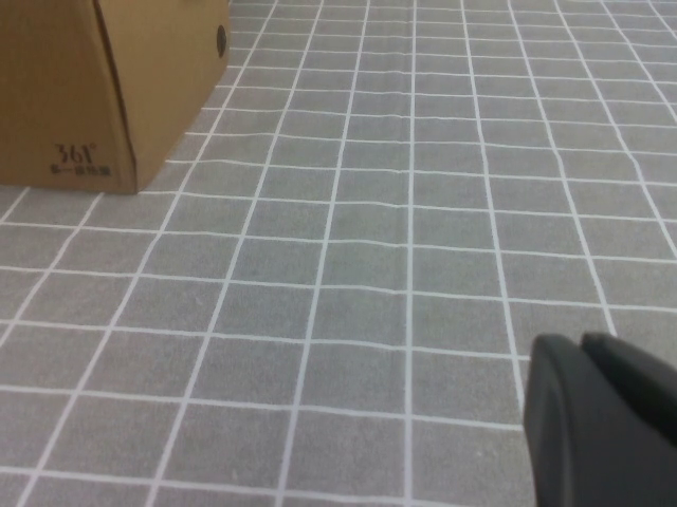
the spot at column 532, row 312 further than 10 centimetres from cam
Yes.
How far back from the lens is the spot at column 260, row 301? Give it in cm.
32.2 centimetres.
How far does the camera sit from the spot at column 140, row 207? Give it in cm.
38.4 centimetres.
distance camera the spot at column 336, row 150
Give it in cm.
43.2 centimetres.
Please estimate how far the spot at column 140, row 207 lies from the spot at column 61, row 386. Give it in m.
0.135 metres.
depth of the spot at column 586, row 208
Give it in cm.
37.6 centimetres.
